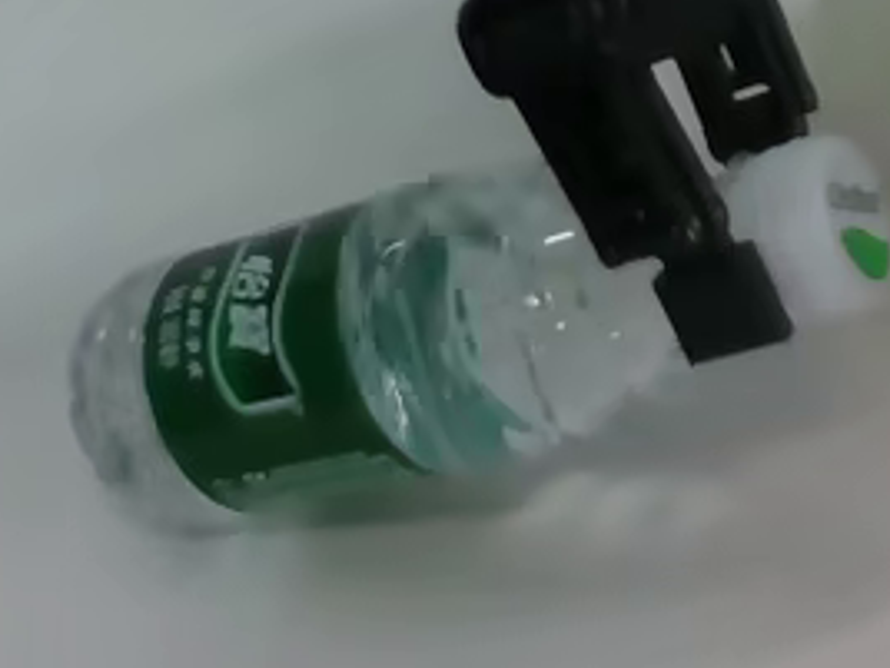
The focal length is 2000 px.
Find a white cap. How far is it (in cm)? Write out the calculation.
Pixel: (815, 224)
Endpoints: (786, 144), (843, 314)
Span in the image = sqrt((843 - 786)**2 + (314 - 144)**2) = 179 px
True span ~ 3.2 cm
Depth = focal length * true span / span in the image = 2000 * 3.2 / 179 = 35.8 cm
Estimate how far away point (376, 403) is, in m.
0.398
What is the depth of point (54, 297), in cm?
56.4
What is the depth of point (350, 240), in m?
0.410
